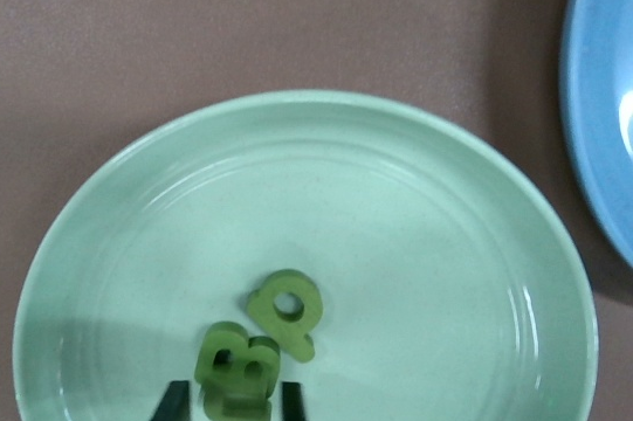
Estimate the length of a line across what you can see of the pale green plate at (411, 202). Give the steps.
Real size ≈ 18.7 cm
Edge pixels: (17, 312), (594, 305)
Size in the image = sqrt((594 - 17)^2 + (312 - 305)^2) = 577 px
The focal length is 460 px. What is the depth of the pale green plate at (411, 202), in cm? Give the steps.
Depth = focal length * real size / size in the image = 460 * 18.7 / 577 = 14.9 cm
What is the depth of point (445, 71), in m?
0.15
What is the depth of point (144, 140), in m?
0.13
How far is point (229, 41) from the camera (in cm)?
15.1
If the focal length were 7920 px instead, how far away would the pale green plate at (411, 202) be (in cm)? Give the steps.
Depth = focal length * real size / size in the image = 7920 * 18.7 / 577 = 256.7 cm
